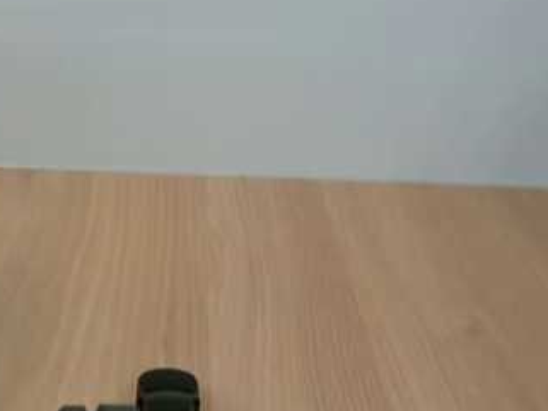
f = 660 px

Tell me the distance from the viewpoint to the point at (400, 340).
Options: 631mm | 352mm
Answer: 352mm
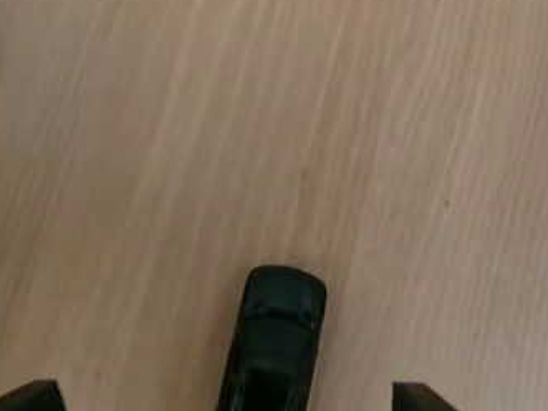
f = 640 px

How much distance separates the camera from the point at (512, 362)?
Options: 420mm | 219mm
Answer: 219mm
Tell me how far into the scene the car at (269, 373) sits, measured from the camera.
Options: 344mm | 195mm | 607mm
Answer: 195mm
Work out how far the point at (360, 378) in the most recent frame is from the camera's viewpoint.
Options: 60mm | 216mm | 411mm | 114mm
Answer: 216mm
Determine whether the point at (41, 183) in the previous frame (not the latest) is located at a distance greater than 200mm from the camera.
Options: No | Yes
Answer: Yes
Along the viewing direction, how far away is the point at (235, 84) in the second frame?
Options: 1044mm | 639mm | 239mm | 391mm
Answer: 239mm
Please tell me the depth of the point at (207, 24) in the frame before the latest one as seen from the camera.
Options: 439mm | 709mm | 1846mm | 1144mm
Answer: 439mm
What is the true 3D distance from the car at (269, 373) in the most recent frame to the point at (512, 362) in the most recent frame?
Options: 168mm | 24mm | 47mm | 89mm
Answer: 89mm
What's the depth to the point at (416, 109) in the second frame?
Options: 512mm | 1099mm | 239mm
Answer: 239mm
